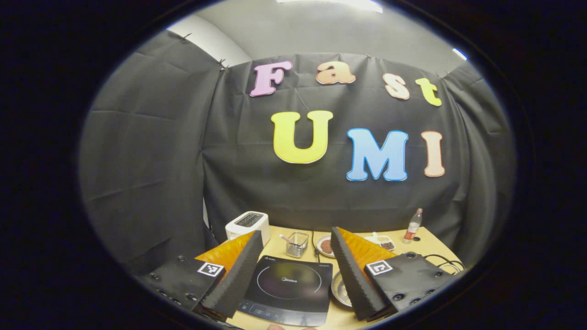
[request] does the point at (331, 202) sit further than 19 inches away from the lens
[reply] Yes
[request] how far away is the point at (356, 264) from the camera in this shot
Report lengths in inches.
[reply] 2.8 inches
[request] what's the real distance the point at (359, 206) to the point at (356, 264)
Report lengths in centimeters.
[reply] 79.1 centimeters
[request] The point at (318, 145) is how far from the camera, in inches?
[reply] 31.7 inches
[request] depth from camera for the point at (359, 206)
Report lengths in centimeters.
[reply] 76.2 centimeters
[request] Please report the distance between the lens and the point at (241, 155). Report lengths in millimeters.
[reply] 902 millimeters
